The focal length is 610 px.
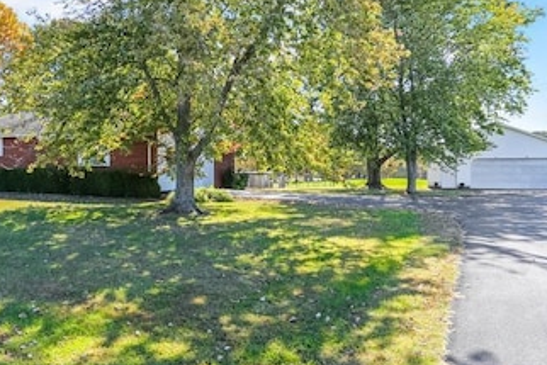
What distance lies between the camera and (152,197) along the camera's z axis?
78.8 feet

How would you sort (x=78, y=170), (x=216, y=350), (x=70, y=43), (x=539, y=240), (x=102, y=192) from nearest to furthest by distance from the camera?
(x=216, y=350)
(x=539, y=240)
(x=70, y=43)
(x=78, y=170)
(x=102, y=192)

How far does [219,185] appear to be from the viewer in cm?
2968

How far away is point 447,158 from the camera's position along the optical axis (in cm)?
2558

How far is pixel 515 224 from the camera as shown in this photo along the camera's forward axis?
15180 millimetres

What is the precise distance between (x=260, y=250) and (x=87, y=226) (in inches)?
190

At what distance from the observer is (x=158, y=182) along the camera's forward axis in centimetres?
2491

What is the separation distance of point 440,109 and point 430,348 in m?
19.6

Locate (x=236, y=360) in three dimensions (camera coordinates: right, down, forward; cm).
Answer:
(-32, 145, 513)

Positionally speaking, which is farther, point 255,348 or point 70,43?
point 70,43

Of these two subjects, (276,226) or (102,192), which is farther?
(102,192)

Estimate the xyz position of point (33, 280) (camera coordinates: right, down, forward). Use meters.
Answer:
(-3.11, 1.29, 7.64)

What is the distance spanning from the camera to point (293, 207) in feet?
61.9

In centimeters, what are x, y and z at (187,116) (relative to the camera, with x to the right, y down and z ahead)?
(-234, -180, 1625)

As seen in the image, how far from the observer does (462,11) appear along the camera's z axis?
2657cm

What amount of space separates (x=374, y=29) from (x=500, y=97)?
1701 centimetres

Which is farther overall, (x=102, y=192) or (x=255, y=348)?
(x=102, y=192)

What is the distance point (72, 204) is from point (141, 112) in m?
4.76

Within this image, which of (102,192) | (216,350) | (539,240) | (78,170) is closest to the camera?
(216,350)

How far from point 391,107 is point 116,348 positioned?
66.5 feet

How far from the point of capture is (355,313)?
6720 mm

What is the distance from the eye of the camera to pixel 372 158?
27750 millimetres

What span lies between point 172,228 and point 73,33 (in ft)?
18.9
